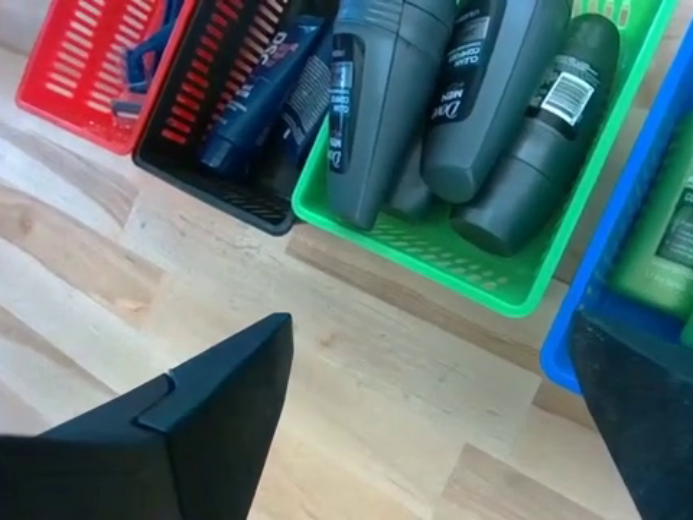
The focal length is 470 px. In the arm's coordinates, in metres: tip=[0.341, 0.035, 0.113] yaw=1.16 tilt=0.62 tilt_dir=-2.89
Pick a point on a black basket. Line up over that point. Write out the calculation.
Black basket: pixel (212, 152)
Spot straight below the gripper: (527, 328)
Offset right in the image ≈ -0.162 m
Offset up in the image ≈ 0.096 m
Image right, in the arm's axes = (cos(yaw), sin(yaw)) = (cos(1.16), sin(1.16)) = (0.399, 0.917)
Image up, in the arm's axes = (-sin(yaw), cos(yaw)) = (-0.917, 0.399)
Move = offset right * image right + offset up * image up = -0.162 * (0.399, 0.917) + 0.096 * (-0.917, 0.399) = (-0.153, -0.110) m
Goal = tip + move = (0.341, 0.035) + (-0.153, -0.110) = (0.188, -0.075) m
Length of the move = sqrt((-0.153)^2 + (-0.110)^2) = 0.188 m
Lined up before the move (within 0.02 m)? 0.188 >= 0.02, so no
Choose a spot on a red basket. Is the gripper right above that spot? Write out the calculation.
Red basket: pixel (83, 72)
Spot straight below the gripper: (527, 328)
Offset right in the image ≈ -0.278 m
Offset up in the image ≈ 0.168 m
Image right, in the arm's axes = (cos(yaw), sin(yaw)) = (cos(1.16), sin(1.16)) = (0.399, 0.917)
Image up, in the arm's axes = (-sin(yaw), cos(yaw)) = (-0.917, 0.399)
Move = offset right * image right + offset up * image up = -0.278 * (0.399, 0.917) + 0.168 * (-0.917, 0.399) = (-0.265, -0.188) m
Goal = tip + move = (0.341, 0.035) + (-0.265, -0.188) = (0.076, -0.153) m
Length of the move = sqrt((-0.265)^2 + (-0.188)^2) = 0.325 m
Lined up (within 0.02 m)? 0.325 >= 0.02, so no
